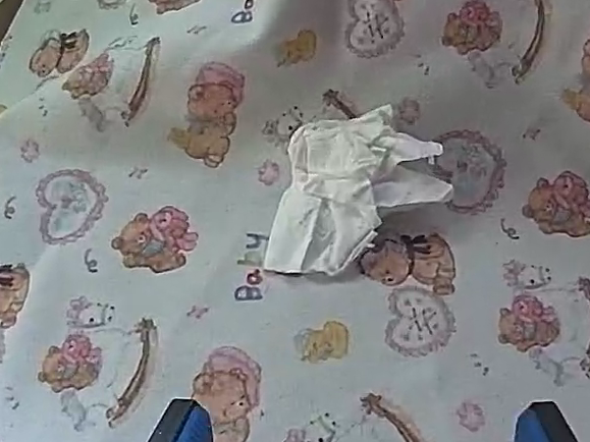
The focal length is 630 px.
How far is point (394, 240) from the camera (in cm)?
24.6
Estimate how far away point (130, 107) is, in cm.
24.7
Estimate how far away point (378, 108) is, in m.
0.26
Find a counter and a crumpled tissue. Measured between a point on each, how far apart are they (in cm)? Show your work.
Counter: pixel (468, 80), depth ≈ 25.5 cm
Crumpled tissue: pixel (345, 192), depth ≈ 23.3 cm
Offset across the image ≈ 7.1 cm
Depth offset = 25.5 - 23.3 = 2.2 cm
Total distance = √(offset across the image² + depth offset²) = √(7.1² + 2.2²) = 7.4 cm
